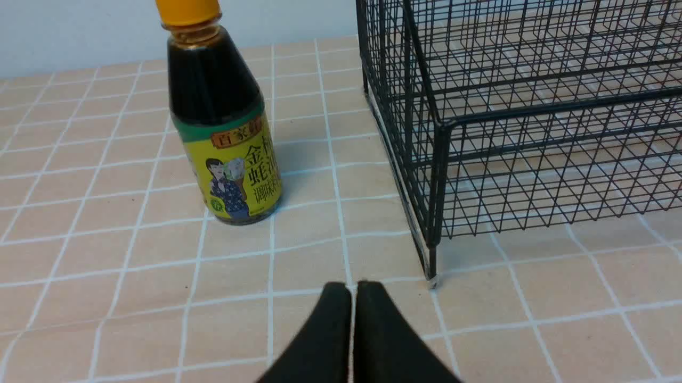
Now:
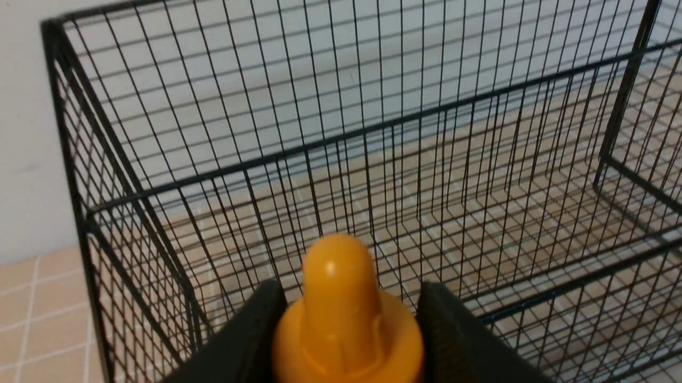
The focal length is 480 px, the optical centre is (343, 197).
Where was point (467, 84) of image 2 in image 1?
out of view
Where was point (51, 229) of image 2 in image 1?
[231, 24]
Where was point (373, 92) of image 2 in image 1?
out of view
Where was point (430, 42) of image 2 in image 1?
out of view
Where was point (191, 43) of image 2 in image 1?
out of view
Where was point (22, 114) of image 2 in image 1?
out of view
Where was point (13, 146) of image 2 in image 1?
out of view
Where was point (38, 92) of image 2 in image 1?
out of view
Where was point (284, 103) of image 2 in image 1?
out of view
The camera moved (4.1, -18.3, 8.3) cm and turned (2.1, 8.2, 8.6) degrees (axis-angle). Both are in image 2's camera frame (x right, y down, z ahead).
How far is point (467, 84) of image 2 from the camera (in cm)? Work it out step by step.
In image 1: out of view, so can't triangulate
Depth by eye: about 52.0 cm
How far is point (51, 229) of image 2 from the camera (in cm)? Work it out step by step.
In image 1: (231, 24)
Lens distortion: small
Corrected for the turn = (231, 24) rotated by (-2.1, -8.2, -8.6) degrees = (133, 60)
Parallax in y = 60 - 229 = -169 px
Pixels from centre = 60 - 197 = -137 px
Depth = (focal length * move down - pixels from centre * move ahead) / parallax = (480 * (-18.3) - (-137) * 8.3) / (-169) = (-8784 - (-1137.1)) / (-169) = -7646.9 / (-169) = 45.2 cm
